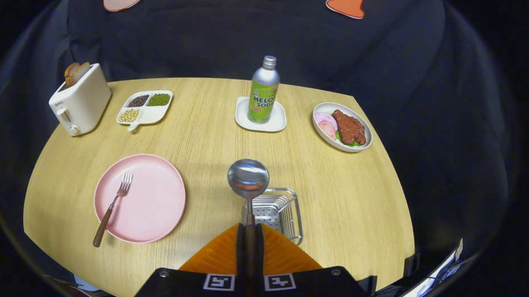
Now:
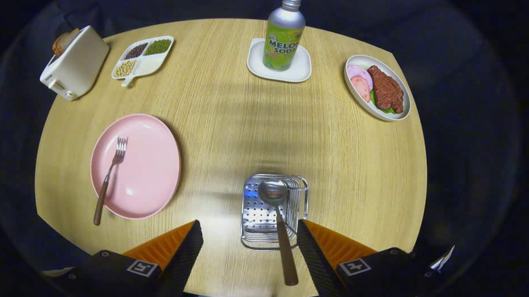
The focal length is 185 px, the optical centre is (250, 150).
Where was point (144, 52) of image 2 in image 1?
[146, 103]
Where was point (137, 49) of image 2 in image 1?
[140, 99]
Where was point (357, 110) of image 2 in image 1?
[326, 148]
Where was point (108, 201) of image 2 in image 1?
[110, 227]
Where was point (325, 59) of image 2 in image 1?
[296, 110]
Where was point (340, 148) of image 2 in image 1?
[317, 178]
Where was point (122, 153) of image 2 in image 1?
[126, 187]
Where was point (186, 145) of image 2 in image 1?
[189, 184]
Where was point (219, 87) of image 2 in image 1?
[213, 136]
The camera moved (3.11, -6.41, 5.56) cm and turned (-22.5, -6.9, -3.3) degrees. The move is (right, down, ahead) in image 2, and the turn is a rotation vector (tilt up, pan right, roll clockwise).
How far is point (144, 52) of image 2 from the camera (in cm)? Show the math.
Same point in image 1: (146, 103)
Lens distortion: too large to triangulate
Depth ≈ 34.3 cm
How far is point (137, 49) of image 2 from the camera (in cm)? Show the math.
Same point in image 1: (140, 99)
Lens distortion: too large to triangulate
Depth ≈ 34.9 cm
